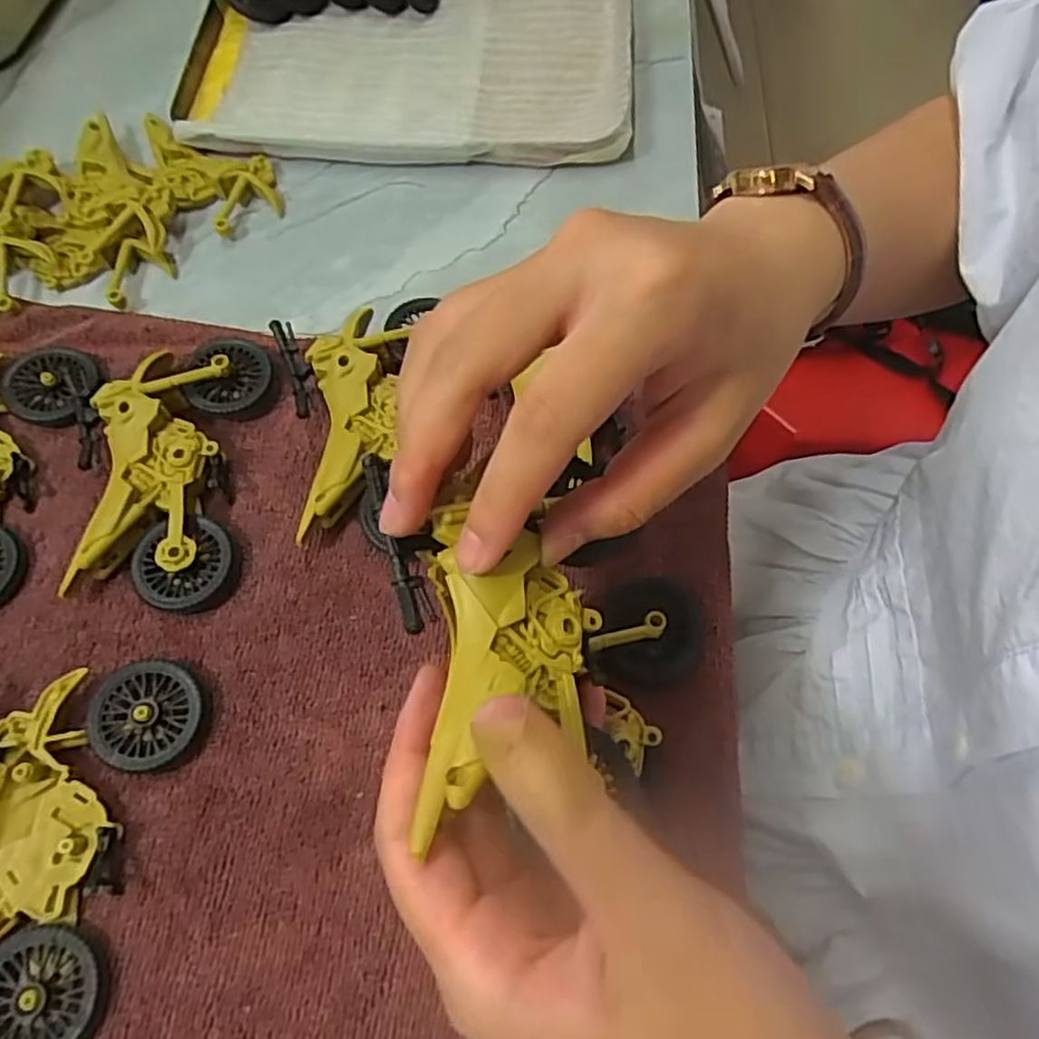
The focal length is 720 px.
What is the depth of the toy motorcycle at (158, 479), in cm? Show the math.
Endpoints: (225, 355), (59, 595)
Actual size ~ 11.5 cm
Size in the image = sqrt((225 - 59)**2 + (595 - 355)**2) = 292 px
Depth = focal length * actual size / size in the image = 720 * 11.5 / 292 = 28.4 cm
